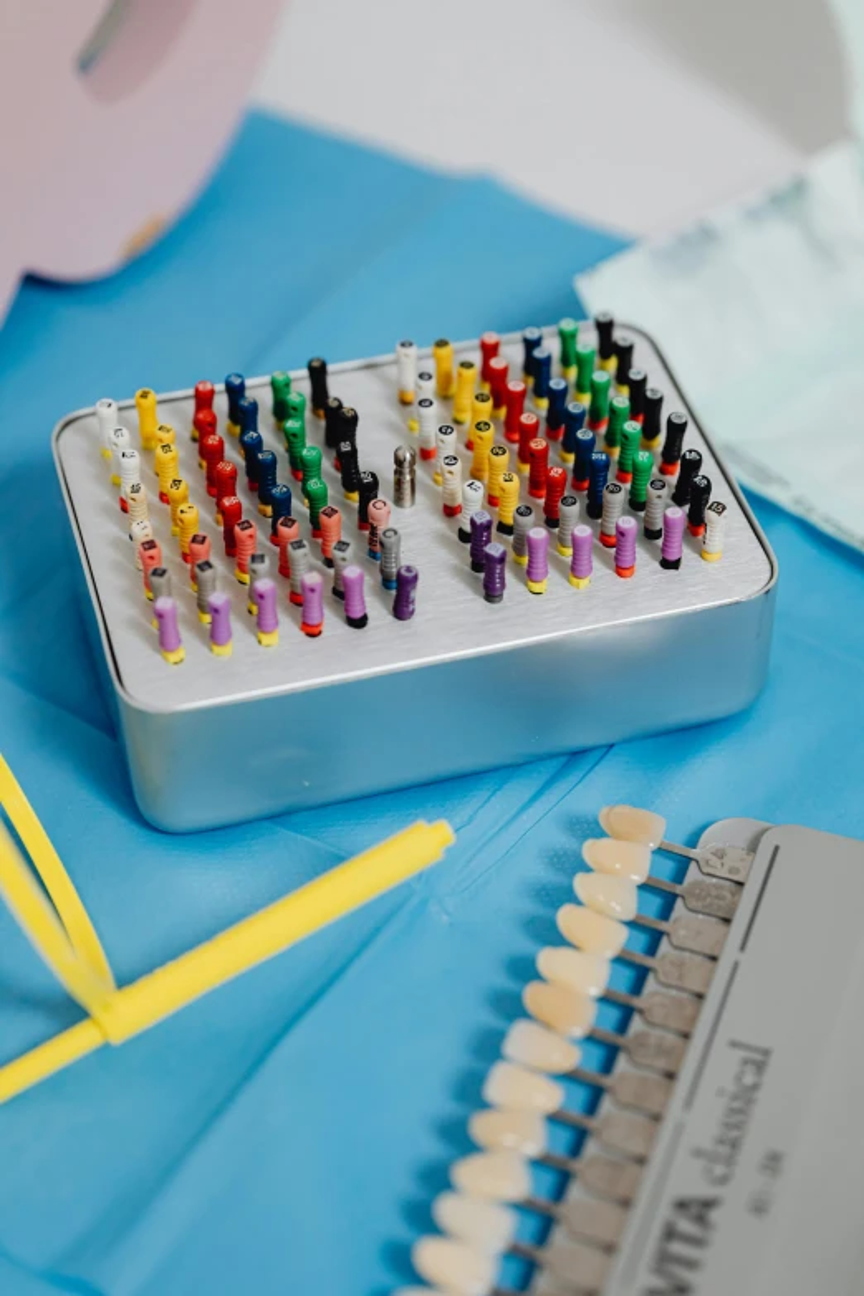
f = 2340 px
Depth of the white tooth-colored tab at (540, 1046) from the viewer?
Seen from the camera, the white tooth-colored tab at (540, 1046) lies at a depth of 32.8 cm.
